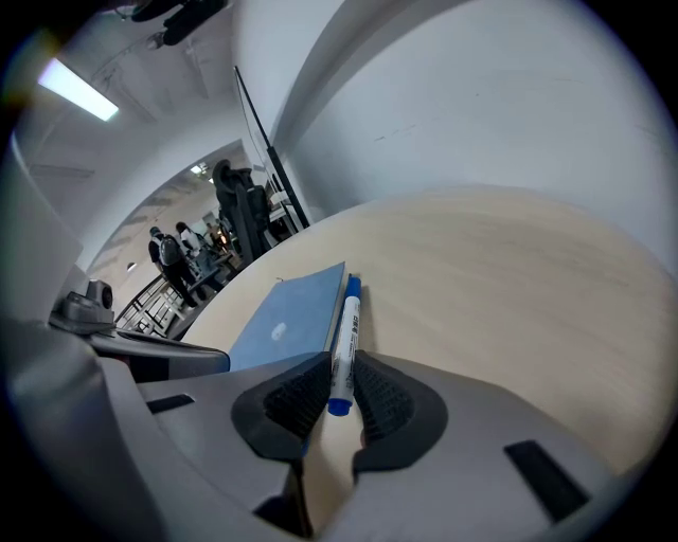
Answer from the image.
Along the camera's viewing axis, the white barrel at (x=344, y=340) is one hundred nineteen millimetres out.
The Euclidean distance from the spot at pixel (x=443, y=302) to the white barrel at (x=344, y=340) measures one hundred five millimetres.
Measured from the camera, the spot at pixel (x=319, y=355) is ninety-nine millimetres away.
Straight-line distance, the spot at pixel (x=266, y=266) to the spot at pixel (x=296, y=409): four hundred twenty-one millimetres.
